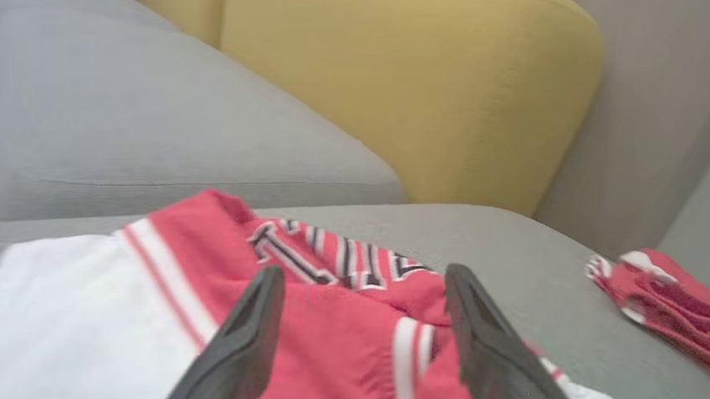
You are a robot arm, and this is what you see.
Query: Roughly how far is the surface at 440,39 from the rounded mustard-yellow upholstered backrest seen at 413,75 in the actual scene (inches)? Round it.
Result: 3 inches
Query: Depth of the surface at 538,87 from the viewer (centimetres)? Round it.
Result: 67 centimetres
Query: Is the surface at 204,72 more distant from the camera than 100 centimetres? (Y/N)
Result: N
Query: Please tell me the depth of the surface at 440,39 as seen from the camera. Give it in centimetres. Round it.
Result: 71 centimetres
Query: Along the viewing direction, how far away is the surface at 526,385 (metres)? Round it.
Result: 0.07 metres
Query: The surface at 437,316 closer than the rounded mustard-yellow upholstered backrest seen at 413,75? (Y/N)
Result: Y
